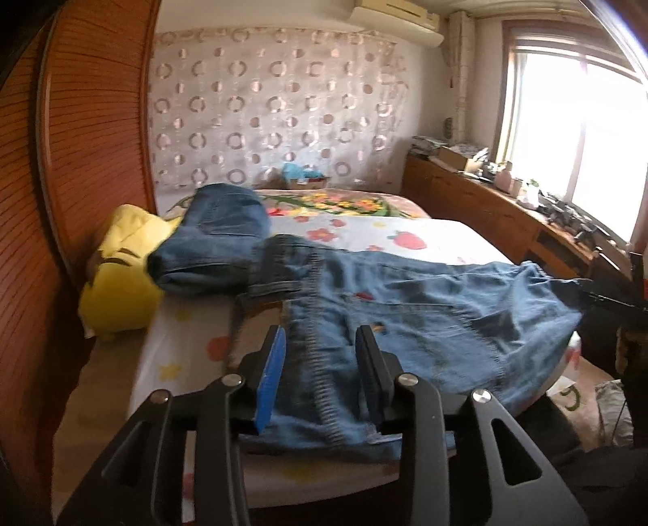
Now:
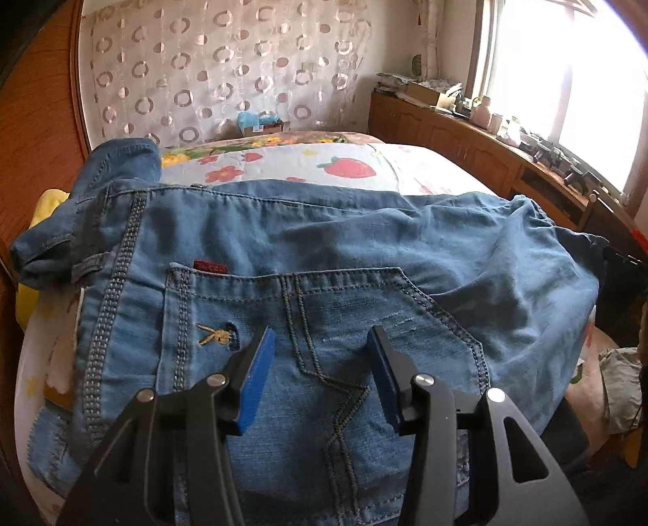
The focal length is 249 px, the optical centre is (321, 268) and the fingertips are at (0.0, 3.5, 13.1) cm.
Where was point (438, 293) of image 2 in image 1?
[472, 319]
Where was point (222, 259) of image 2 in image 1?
[369, 293]
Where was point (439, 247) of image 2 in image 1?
[471, 298]
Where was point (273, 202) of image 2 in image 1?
[385, 266]
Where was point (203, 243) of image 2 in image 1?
[356, 284]
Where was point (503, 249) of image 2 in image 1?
[508, 299]
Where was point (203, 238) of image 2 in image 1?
[356, 281]
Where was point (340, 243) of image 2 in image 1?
[426, 291]
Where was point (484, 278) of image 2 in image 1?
[496, 313]
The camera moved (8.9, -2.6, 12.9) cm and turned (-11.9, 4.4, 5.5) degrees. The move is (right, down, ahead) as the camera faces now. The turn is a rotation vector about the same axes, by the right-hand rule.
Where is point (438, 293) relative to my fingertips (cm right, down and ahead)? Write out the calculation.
Same point in image 1: (472, 319)
Lens distortion: too large to triangulate
Depth by eye ~ 14.1 cm
Right of the camera ~ 7.2 cm
Down from the camera ~ 1.6 cm
Offset = (right, down, depth) - fingertips = (7.2, 1.6, 14.1) - (0.0, 3.5, 13.1) = (7.2, -1.9, 1.0) cm
Between the fingers? no
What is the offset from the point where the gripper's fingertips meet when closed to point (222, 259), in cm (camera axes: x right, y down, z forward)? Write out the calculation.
Same point in image 1: (369, 293)
Lens distortion: small
Corrected for the turn = (369, 293) rotated by (11.9, -4.4, -5.5) degrees = (349, 237)
Disparity in x = 349 - 222 = 127 px
Pixels from centre = 349 - 321 = 28 px
Depth = (focal length * move right - pixels from centre * move ahead) / disparity = (249 * 8.9 - 28 * 12.9) / 127 = (2216.1 - 361.2) / 127 = 1854.9 / 127 = 14.6 cm
Right of the camera ~ -6.1 cm
Down from the camera ~ -0.6 cm
Offset = (right, down, depth) - fingertips = (-6.1, -0.6, 14.6) - (0.0, 3.5, 13.1) = (-6.1, -4.1, 1.5) cm
Between the fingers? no
